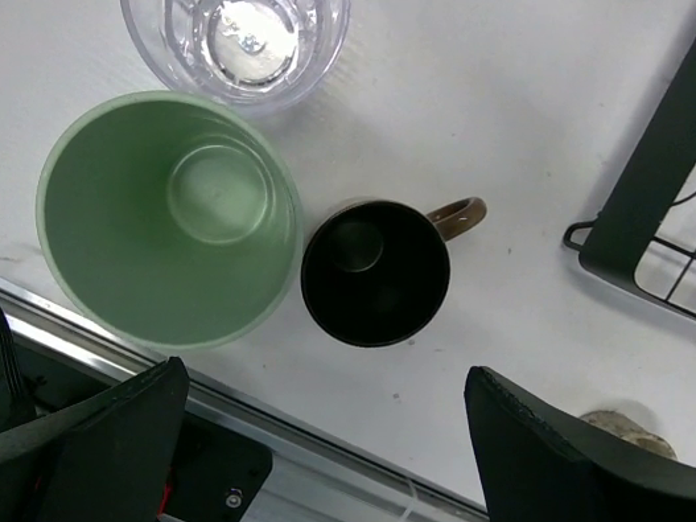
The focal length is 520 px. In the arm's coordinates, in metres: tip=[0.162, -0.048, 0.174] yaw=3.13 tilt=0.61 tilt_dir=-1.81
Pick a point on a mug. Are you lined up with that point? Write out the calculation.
Mug: at (375, 270)
Going straight down, the gripper lands at: (303, 297)
Gap right in the image ~ 0.047 m
Gap up in the image ~ -0.004 m
Image right, in the arm's axes = (cos(yaw), sin(yaw)) = (cos(3.13), sin(3.13)) = (-1.000, 0.012)
Image up, in the arm's axes = (-sin(yaw), cos(yaw)) = (-0.012, -1.000)
Move = gap right * image right + gap up * image up = 0.047 * (-1.000, 0.012) + (-0.004) * (-0.012, -1.000) = (-0.047, 0.005) m
Target = tip + move = (0.162, -0.048) + (-0.047, 0.005) = (0.115, -0.043) m
Length of the move = sqrt((-0.047)**2 + 0.005**2) = 0.047 m
Lined up (within 0.02 m)? 0.047 >= 0.02, so no
